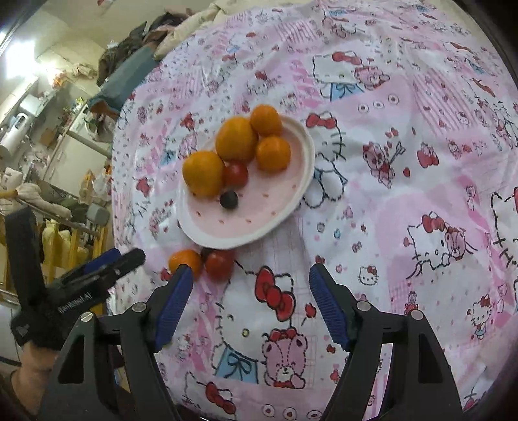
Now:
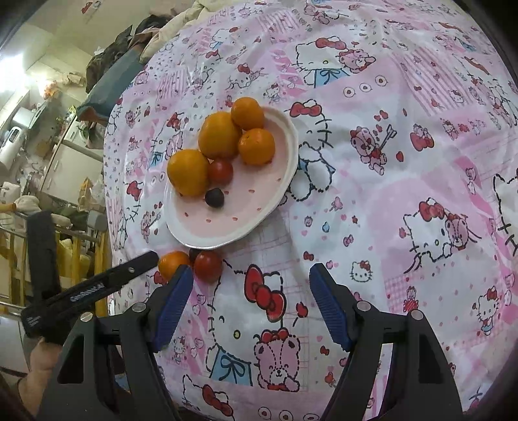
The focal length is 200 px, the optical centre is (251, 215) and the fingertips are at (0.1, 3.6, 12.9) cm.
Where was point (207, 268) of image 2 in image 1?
[219, 267]
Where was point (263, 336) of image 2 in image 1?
[272, 334]
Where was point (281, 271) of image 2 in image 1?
[292, 273]
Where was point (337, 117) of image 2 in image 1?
[351, 131]
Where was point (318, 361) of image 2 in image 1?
[324, 359]
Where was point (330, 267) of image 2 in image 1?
[340, 271]
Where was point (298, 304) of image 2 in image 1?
[307, 305]
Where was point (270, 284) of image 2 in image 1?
[280, 285]
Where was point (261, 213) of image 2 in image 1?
[276, 218]
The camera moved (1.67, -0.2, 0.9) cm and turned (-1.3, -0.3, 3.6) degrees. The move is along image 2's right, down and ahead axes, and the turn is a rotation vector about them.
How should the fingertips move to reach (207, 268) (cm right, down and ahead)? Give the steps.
In image 1: (219, 267)
Lens distortion: too large to triangulate
Estimated depth ≈ 20.4 cm
Right of the camera ≈ -4.6 cm
Down from the camera ≈ 5.6 cm
Offset = (right, down, depth) - fingertips = (-4.6, 5.6, 20.4) - (0.1, 3.6, 12.9) = (-4.7, 2.0, 7.5) cm
Between the fingers? no
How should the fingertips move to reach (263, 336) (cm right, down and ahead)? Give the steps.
In image 1: (272, 334)
Lens distortion: too large to triangulate
Estimated depth ≈ 16.1 cm
Right of the camera ≈ 1.1 cm
Down from the camera ≈ 11.2 cm
Offset = (right, down, depth) - fingertips = (1.1, 11.2, 16.1) - (0.1, 3.6, 12.9) = (1.0, 7.6, 3.2) cm
Between the fingers? no
